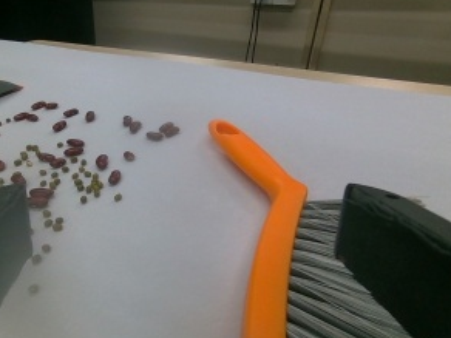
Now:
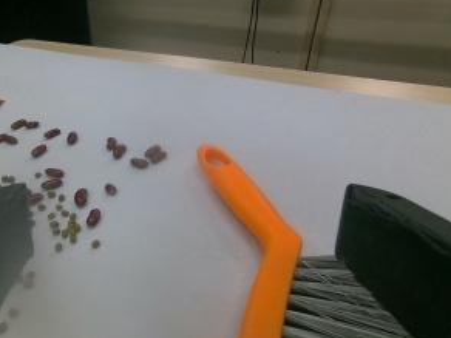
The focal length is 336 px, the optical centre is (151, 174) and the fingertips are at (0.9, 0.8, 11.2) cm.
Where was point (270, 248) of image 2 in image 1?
[278, 196]
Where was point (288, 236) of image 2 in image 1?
[294, 186]
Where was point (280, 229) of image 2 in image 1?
[287, 181]
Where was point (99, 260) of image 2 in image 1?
[122, 210]
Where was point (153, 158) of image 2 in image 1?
[167, 132]
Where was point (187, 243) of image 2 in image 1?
[202, 196]
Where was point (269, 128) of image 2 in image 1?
[274, 110]
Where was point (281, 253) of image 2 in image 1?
[289, 199]
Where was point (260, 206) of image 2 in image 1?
[268, 164]
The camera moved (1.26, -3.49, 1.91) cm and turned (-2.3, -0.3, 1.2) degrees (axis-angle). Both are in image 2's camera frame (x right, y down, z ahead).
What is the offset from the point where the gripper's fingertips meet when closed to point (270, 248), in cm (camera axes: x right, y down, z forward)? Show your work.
Match in image 1: (278, 196)
Lens distortion: small
Without the rotation = (278, 196) rotated by (2.3, 0.3, -1.2) degrees = (280, 180)
Shift in y = 180 - 248 = -68 px
Pixels from centre = 180 - 174 = 6 px
Depth = (focal length · move down - pixels from centre · move ahead) / shift = (336 · (-3.49) - 6 · 1.91) / (-68) = (-1172.64 - 11.46) / (-68) = -1184.1 / (-68) = 17.4 cm
Right of the camera = (x - centre x) · depth / focal length = (270 - 151) · 17.4 / 336 = 6.2 cm
Down from the camera = (y - centre y) · depth / focal length = (248 - 174) · 17.4 / 336 = 3.8 cm
Offset = (right, down, depth) - fingertips = (6.2, 3.8, 17.4) - (0.9, 0.8, 11.2) = (5.3, 3.0, 6.2) cm
Would closing now pinch that exact spot? no
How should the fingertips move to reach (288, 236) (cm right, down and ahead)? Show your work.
Match in image 1: (294, 186)
Lens distortion: small
Without the rotation = (294, 186) rotated by (2.3, 0.3, -1.2) degrees = (296, 169)
Shift in y = 169 - 236 = -67 px
Pixels from centre = 169 - 174 = -5 px
Depth = (focal length · move down - pixels from centre · move ahead) / shift = (336 · (-3.49) - (-5) · 1.91) / (-67) = (-1172.64 - (-9.55)) / (-67) = -1163.09 / (-67) = 17.4 cm
Right of the camera = (x - centre x) · depth / focal length = (288 - 151) · 17.4 / 336 = 7.1 cm
Down from the camera = (y - centre y) · depth / focal length = (236 - 174) · 17.4 / 336 = 3.2 cm
Offset = (right, down, depth) - fingertips = (7.1, 3.2, 17.4) - (0.9, 0.8, 11.2) = (6.2, 2.4, 6.2) cm
Would closing now pinch that exact spot? no
